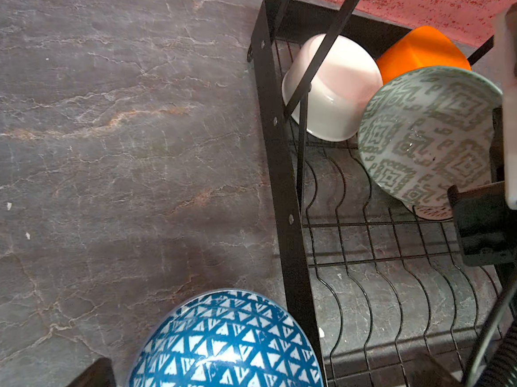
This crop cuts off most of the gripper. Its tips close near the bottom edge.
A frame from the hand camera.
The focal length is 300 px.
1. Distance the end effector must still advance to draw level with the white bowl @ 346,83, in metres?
0.268 m.
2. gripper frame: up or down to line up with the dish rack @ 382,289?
Down.
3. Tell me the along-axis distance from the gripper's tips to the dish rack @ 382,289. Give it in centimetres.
17.6 cm.
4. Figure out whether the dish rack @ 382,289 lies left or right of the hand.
Right.
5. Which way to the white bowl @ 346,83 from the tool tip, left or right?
Right.
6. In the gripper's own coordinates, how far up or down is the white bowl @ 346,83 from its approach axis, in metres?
Up: 0.052 m.
